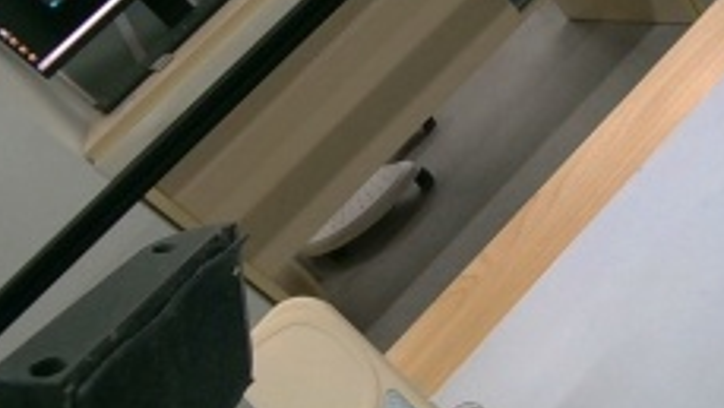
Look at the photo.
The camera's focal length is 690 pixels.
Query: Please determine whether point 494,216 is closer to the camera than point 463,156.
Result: Yes
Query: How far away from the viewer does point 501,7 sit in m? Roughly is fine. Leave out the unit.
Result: 1.5
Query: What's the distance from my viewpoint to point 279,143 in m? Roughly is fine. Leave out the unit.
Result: 1.4
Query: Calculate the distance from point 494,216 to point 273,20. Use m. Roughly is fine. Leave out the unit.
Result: 0.7
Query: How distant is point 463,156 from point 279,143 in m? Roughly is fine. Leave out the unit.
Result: 0.8
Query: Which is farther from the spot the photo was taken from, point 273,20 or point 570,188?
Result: point 273,20
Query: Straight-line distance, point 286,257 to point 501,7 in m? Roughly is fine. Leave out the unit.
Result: 0.7
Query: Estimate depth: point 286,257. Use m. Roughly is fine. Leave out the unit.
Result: 1.5
